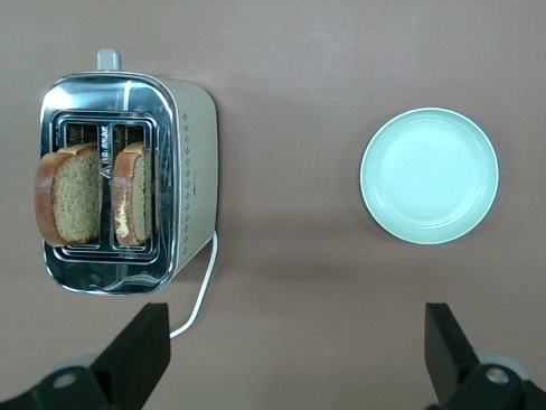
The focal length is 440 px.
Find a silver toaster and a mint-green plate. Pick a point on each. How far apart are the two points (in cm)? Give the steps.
Silver toaster: at (112, 108), depth ≈ 46.4 cm
Mint-green plate: at (430, 166), depth ≈ 63.9 cm
Difference across the image ≈ 39.0 cm
Depth difference = 63.9 − 46.4 = 17.5 cm
Total distance = √(difference across the image² + depth difference²) = √(39.0² + 17.5²) = 42.7 cm
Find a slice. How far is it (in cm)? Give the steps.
Position in the image: (67, 188)
Edge pixels: (68, 147), (68, 244)
Size in the image = 244 − 147 = 97 px
Actual size ≈ 10.2 cm
Depth = focal length × actual size ÷ size in the image = 440 × 10.2 ÷ 97 = 46.3 cm
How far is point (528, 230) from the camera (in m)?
0.649
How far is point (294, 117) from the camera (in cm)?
64.2
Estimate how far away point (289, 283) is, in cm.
66.5
